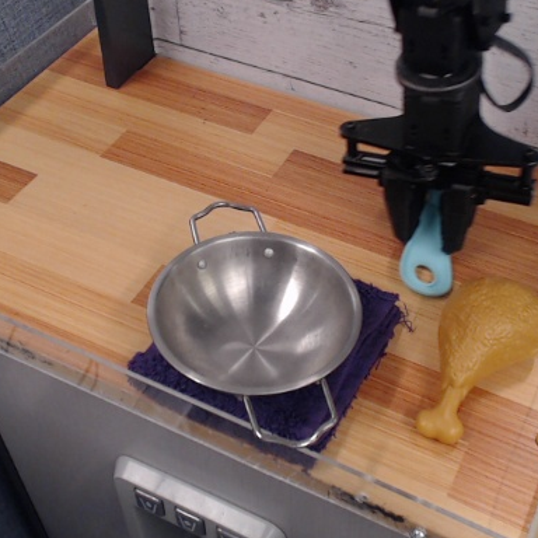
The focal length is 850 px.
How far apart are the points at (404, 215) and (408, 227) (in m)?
0.01
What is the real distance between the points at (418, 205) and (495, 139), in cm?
6.7
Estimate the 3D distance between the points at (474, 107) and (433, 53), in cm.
5.8
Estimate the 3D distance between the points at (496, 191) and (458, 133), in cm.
4.2
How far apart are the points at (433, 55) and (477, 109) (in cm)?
6.8
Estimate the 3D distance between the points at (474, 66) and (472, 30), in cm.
2.3
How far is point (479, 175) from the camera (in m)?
0.43
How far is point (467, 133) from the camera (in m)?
0.43
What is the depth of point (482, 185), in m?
0.43
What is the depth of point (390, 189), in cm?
44.6
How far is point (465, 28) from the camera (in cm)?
37.2
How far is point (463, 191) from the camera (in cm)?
42.8
